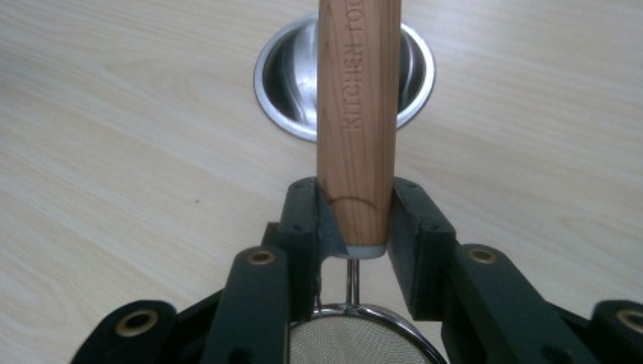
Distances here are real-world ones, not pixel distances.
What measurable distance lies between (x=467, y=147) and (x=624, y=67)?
0.462ft

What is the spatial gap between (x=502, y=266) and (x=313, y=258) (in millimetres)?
40

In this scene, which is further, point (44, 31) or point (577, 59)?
point (44, 31)

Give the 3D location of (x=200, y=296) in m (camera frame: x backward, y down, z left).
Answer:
(-0.203, 0.071, 0.074)

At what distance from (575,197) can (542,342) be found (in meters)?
0.208

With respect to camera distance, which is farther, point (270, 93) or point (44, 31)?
point (44, 31)

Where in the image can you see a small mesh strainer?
(358, 97)

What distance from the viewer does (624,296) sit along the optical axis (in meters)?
0.185

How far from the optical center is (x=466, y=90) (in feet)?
0.814

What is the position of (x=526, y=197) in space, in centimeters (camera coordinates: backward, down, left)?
(-21.2, 1.1, -13.3)

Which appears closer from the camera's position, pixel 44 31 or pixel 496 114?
pixel 496 114

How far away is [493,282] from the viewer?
6.2 cm

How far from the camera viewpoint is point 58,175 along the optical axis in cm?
24.5

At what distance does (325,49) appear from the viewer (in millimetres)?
91

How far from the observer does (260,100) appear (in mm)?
253

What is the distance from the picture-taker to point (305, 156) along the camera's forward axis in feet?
0.774

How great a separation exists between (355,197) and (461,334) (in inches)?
1.67

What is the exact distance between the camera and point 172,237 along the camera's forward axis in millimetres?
219
